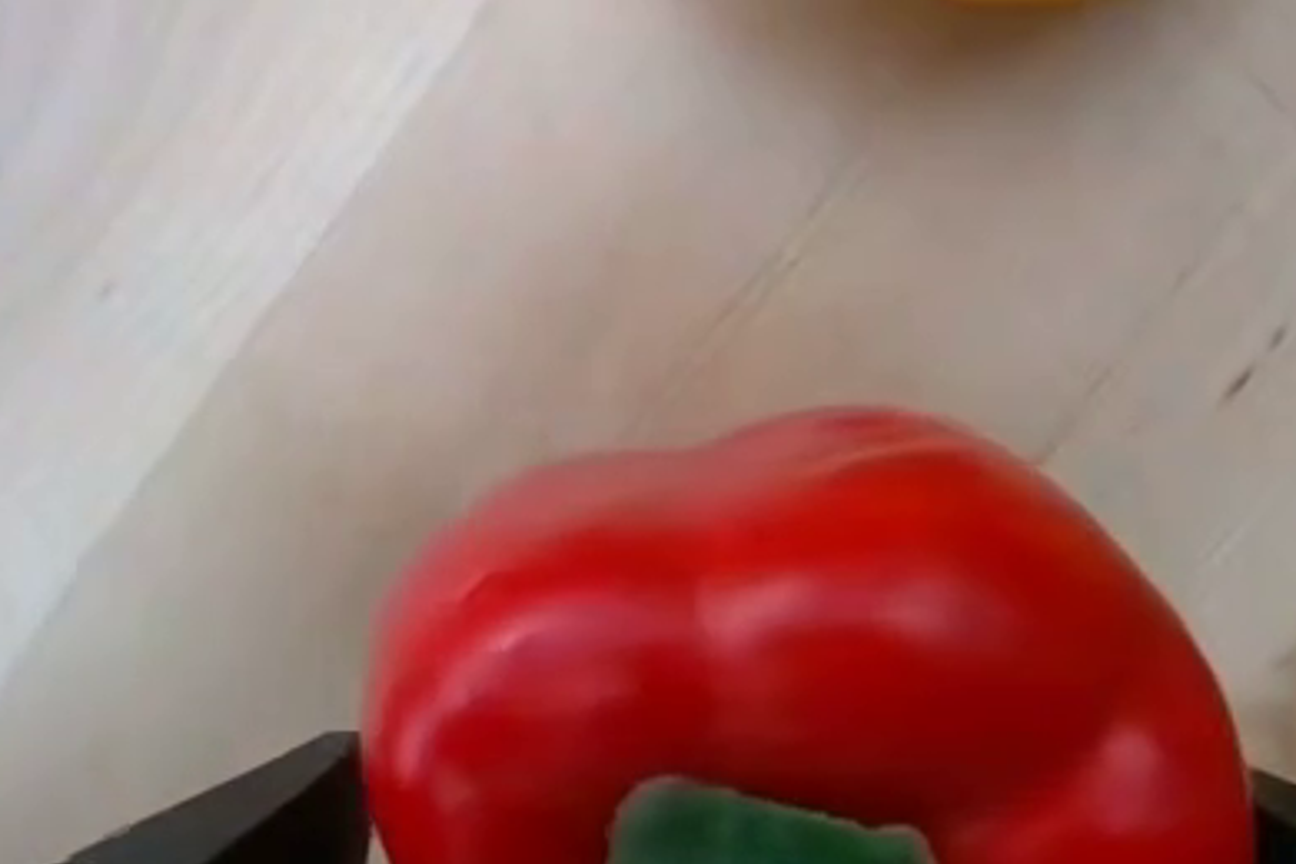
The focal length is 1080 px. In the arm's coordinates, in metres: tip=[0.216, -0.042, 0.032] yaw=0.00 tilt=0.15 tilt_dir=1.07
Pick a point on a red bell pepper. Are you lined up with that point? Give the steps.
Red bell pepper: pixel (809, 752)
Spot straight below the gripper: (717, 784)
Error right in the image ~ 0.004 m
Error up in the image ~ 0.012 m
Image right, in the arm's axes = (cos(yaw), sin(yaw)) = (cos(0.00), sin(0.00)) = (1.000, 0.000)
Image up, in the arm's axes = (-sin(yaw), cos(yaw)) = (0.000, 1.000)
Move = error right * image right + error up * image up = 0.004 * (1.000, 0.000) + 0.012 * (0.000, 1.000) = (0.004, 0.012) m
Target = tip + move = (0.216, -0.042) + (0.004, 0.012) = (0.220, -0.030) m
Length of the move = sqrt(0.004**2 + 0.012**2) = 0.013 m
Lined up (within 0.02 m)? 0.013 < 0.02, so yes
